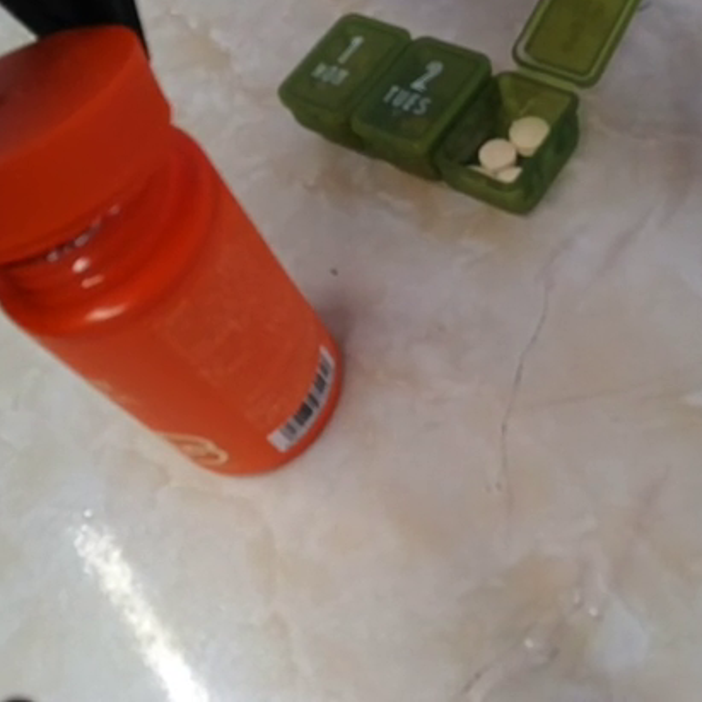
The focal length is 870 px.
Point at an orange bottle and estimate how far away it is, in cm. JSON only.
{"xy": [123, 257], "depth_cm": 15.4}
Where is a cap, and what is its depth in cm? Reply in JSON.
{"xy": [52, 130], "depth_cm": 13.1}
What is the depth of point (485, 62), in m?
0.253
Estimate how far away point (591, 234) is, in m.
0.243
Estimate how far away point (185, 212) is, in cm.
16.4
